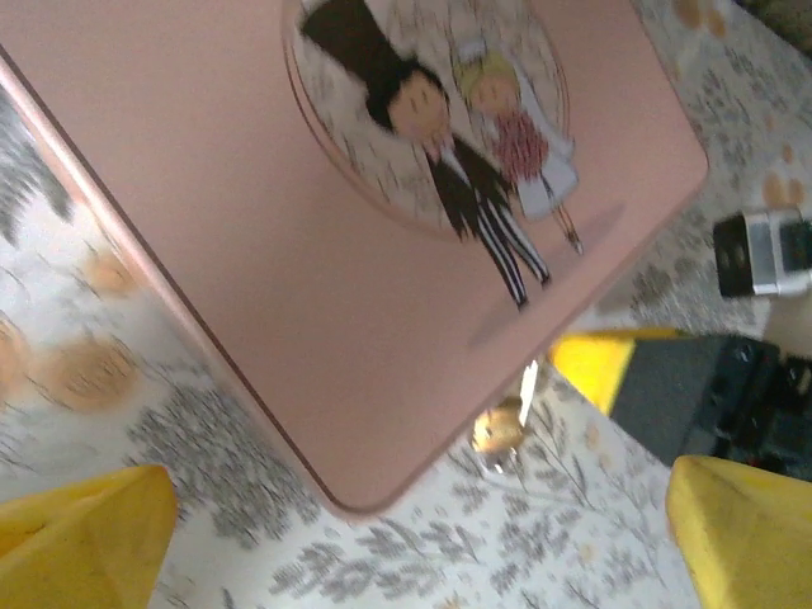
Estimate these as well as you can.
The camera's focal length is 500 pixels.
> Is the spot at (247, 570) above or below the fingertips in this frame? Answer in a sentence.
The spot at (247, 570) appears below the fingertips in the frame.
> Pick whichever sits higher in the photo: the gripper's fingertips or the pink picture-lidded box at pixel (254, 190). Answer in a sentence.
The pink picture-lidded box at pixel (254, 190) is higher in the photo.
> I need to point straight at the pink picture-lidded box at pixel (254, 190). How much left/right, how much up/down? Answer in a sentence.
It needs 4.6 cm to the left and 4.0 cm up.
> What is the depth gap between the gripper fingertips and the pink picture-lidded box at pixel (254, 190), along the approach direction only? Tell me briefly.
About 6.8 cm, forward only.
